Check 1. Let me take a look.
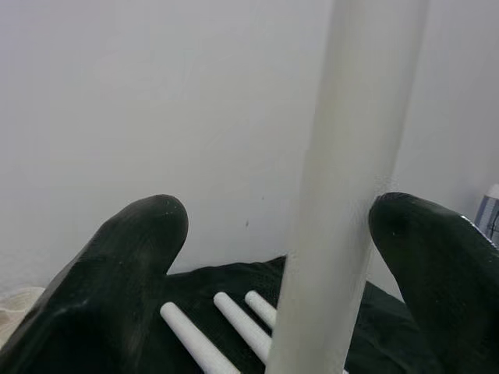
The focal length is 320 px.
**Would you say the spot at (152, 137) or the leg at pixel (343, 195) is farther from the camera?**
the spot at (152, 137)

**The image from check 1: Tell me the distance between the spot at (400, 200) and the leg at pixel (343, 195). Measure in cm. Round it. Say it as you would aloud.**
two centimetres

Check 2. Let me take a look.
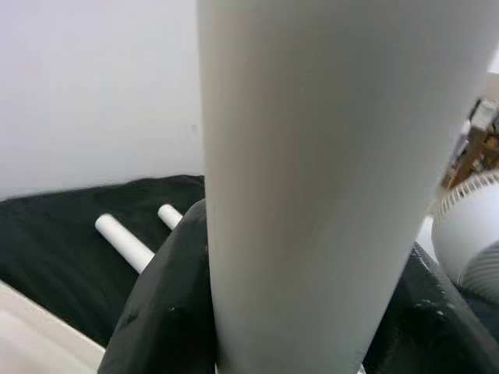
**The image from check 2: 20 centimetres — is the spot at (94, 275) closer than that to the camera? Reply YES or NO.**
NO

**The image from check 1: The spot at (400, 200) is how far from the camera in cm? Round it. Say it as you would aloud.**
nine centimetres

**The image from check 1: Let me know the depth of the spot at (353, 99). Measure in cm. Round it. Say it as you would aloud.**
ten centimetres

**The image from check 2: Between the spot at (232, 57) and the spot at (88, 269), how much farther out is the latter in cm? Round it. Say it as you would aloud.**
thirty-seven centimetres

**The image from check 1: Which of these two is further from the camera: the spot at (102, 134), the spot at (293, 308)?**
the spot at (102, 134)

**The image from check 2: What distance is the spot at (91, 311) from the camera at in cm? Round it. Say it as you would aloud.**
thirty-six centimetres

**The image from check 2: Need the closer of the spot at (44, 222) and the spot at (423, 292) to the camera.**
the spot at (423, 292)

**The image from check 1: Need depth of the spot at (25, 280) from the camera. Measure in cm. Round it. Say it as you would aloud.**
forty-five centimetres

